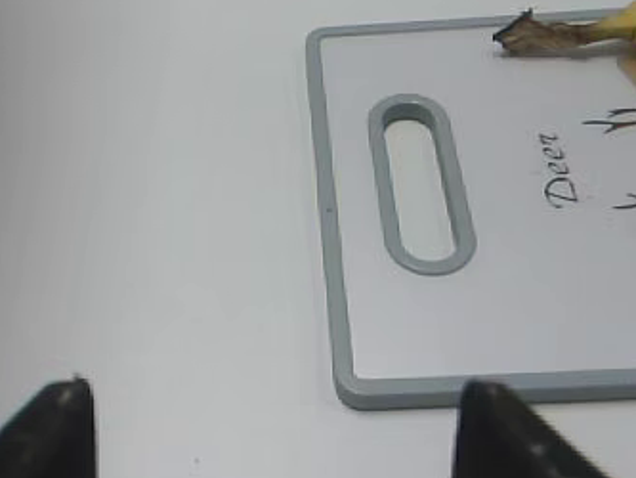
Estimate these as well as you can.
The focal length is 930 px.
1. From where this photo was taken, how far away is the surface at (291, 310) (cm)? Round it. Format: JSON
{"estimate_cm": 40}
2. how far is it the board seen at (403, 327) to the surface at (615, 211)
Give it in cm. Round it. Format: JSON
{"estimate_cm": 12}
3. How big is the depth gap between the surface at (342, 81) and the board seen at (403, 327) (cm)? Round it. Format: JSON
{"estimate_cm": 9}
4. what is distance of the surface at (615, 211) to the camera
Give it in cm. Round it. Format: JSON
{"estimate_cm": 43}
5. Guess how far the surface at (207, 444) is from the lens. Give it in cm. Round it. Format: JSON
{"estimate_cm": 37}
